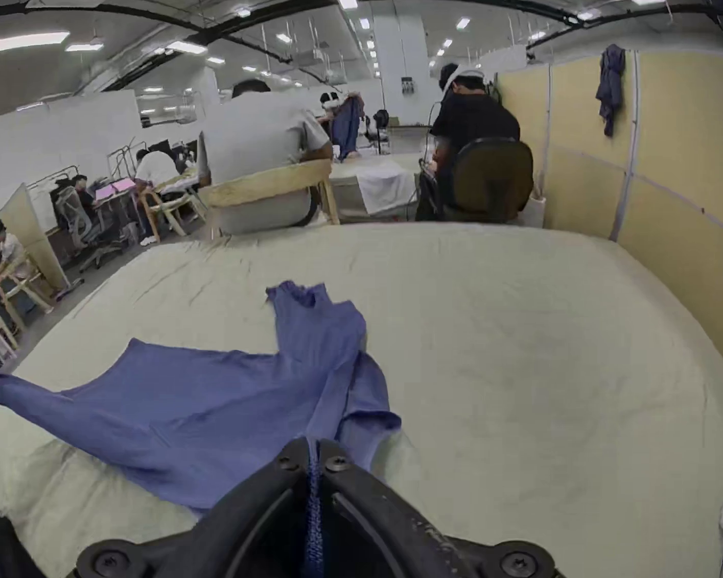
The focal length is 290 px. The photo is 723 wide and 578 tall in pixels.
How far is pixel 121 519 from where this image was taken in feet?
0.666

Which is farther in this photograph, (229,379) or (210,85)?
(210,85)

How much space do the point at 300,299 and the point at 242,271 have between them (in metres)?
0.282

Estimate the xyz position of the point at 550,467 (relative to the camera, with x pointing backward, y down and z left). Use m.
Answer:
(-0.265, 0.208, -0.243)

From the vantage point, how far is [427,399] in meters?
0.380

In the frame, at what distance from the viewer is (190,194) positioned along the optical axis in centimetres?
317.8

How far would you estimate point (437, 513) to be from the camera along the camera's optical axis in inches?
9.60

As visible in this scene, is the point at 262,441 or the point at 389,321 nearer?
the point at 262,441

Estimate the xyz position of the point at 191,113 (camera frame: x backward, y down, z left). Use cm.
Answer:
(-620.6, -505.2, 446.1)

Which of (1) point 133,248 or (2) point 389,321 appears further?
(1) point 133,248

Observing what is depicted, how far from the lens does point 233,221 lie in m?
1.045

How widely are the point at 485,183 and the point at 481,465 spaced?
1264 mm

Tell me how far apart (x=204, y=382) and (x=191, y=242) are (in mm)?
883

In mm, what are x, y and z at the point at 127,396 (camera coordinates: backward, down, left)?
(-366, 180, 402)

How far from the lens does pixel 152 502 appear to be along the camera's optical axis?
235 mm

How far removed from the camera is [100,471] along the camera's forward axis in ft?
0.841

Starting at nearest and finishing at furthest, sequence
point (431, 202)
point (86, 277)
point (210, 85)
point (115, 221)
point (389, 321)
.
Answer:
point (389, 321)
point (431, 202)
point (86, 277)
point (115, 221)
point (210, 85)

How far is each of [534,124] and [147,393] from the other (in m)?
2.801

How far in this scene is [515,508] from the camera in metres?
0.233

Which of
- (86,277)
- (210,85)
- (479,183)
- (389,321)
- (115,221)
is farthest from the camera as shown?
(210,85)

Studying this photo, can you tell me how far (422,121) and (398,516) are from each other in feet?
21.722

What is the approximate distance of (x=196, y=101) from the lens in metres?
6.045

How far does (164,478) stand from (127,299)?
695 millimetres
